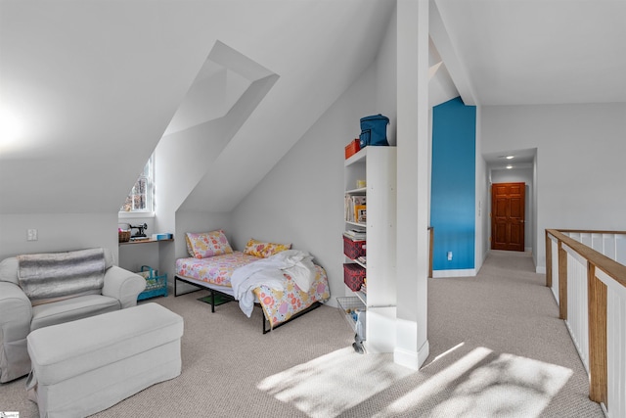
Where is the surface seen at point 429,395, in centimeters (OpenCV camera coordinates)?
(75, 119, 205)

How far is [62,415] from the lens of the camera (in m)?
1.80

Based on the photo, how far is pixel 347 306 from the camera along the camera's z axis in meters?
3.34

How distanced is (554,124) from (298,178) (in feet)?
14.7

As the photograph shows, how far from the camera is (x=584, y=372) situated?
7.49 feet

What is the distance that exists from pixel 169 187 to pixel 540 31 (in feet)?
15.1

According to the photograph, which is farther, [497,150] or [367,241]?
[497,150]

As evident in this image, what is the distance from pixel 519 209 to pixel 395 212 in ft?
24.1

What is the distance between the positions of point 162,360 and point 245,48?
7.97 ft

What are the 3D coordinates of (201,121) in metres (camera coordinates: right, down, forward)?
(-1.35, -1.06, 3.90)

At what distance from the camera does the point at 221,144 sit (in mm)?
3592

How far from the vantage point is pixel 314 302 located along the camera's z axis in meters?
3.68

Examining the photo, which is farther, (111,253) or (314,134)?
(314,134)

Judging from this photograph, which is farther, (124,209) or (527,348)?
(124,209)

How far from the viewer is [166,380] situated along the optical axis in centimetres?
224

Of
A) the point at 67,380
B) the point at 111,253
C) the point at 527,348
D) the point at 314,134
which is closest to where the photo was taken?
the point at 67,380

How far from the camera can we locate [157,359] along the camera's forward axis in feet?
7.20

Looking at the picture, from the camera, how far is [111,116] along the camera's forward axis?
8.48ft

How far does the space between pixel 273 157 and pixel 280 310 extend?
1.99 meters

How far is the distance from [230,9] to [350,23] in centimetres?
109

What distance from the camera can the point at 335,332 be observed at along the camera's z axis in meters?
3.04

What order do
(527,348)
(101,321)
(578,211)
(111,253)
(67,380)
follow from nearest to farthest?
(67,380) → (101,321) → (527,348) → (111,253) → (578,211)

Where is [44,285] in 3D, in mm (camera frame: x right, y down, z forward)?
(-2302, 654, 2754)
